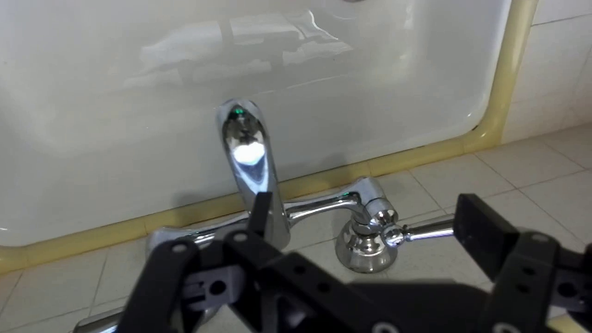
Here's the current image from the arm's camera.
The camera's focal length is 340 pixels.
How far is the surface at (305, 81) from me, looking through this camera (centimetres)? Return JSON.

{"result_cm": 58.5}

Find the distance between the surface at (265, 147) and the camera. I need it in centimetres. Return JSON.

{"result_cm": 20.3}

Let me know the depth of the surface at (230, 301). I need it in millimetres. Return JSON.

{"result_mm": 116}

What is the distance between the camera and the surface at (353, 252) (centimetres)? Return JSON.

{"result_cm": 38.2}

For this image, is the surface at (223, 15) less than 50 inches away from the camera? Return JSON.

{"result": true}

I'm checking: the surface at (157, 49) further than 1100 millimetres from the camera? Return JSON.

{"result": false}

